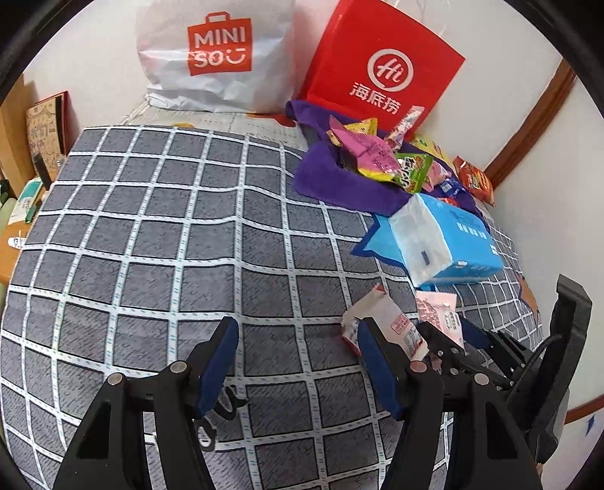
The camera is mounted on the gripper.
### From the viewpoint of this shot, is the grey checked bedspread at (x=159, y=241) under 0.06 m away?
No

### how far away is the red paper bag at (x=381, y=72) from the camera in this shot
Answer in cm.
Roughly 27.2 cm from the viewpoint.

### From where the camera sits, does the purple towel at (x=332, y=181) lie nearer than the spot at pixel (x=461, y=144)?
Yes

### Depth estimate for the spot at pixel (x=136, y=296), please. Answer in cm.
Looks like 12.3 cm.

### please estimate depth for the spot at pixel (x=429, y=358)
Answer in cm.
That's 16.5 cm.

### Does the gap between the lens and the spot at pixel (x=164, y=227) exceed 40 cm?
No

